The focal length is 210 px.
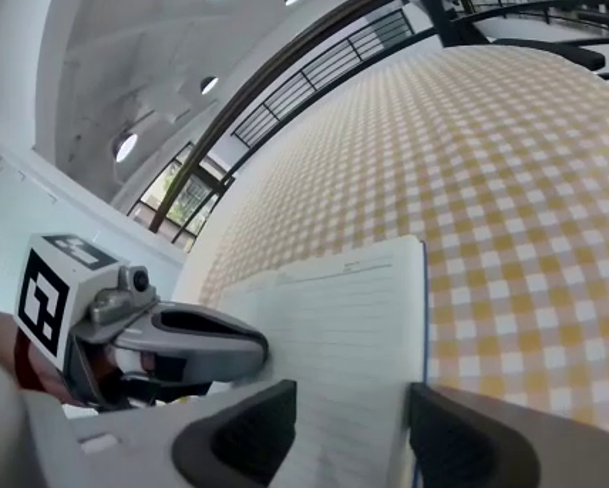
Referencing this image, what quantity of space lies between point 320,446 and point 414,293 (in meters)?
0.116

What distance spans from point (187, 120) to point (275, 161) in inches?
267.59

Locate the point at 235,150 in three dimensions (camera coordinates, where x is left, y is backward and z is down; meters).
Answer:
(2.473, -7.475, -3.301)

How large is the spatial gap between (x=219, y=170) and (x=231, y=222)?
7.408 m

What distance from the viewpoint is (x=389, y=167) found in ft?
0.688

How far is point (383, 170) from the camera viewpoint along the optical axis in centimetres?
21.3

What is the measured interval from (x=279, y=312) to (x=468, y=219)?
0.178m

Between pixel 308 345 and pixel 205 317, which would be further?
pixel 205 317

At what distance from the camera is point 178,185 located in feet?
4.472

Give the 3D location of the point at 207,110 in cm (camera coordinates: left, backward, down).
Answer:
(320.8, -639.3, -427.2)

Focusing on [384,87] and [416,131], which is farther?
[384,87]

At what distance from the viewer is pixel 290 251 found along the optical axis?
9.83 inches

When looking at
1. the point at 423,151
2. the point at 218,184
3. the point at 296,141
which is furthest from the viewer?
the point at 218,184

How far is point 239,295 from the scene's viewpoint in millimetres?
280

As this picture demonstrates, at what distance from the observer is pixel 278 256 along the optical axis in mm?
262

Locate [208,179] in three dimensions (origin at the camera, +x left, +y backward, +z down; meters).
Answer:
(0.614, -1.358, -0.411)

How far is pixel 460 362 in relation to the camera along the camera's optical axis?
7.9 centimetres

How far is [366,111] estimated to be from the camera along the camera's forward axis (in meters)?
0.349

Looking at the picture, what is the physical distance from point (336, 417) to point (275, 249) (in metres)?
0.206

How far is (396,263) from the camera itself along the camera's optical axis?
140 millimetres

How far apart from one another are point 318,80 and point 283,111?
1.472 m

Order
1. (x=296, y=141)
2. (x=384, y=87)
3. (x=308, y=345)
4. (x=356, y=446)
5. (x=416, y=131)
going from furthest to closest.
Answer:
(x=296, y=141), (x=384, y=87), (x=416, y=131), (x=308, y=345), (x=356, y=446)

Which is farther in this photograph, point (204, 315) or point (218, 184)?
point (218, 184)
